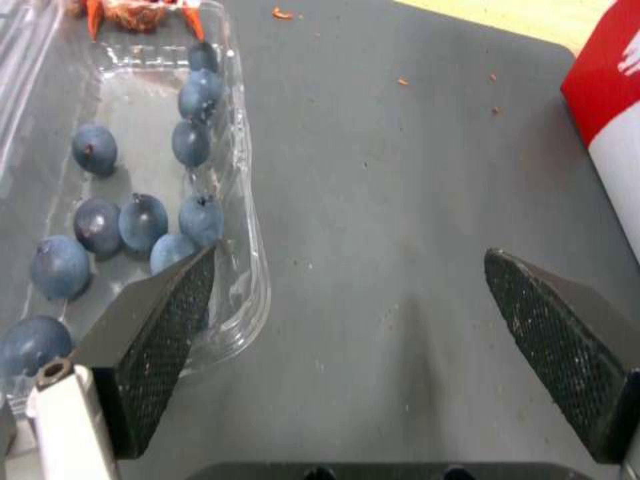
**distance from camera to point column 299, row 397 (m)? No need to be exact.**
The camera is 0.14 m from point column 299, row 397.

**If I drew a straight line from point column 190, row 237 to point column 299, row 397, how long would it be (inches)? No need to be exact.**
My estimate is 3 in.

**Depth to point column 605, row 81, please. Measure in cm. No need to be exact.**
Maybe 23 cm.

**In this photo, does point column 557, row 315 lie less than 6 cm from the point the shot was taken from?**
Nope

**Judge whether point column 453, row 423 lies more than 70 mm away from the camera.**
Yep

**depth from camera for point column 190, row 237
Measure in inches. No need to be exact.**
Estimated at 6 in.

